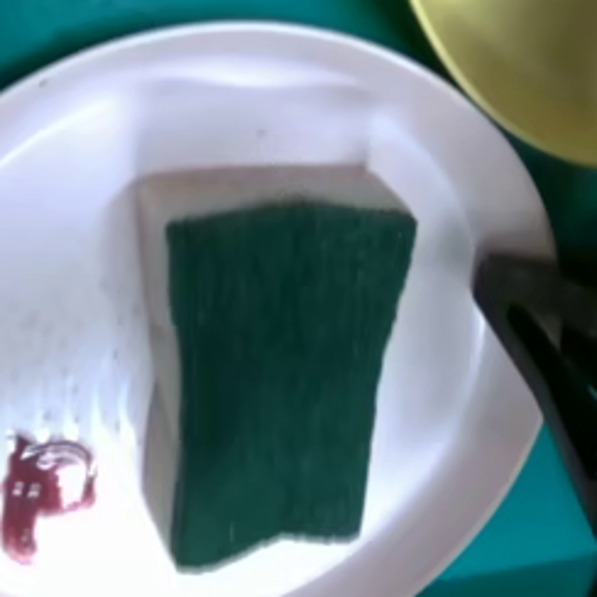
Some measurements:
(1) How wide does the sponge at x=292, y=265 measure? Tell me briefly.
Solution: About 4.7cm across.
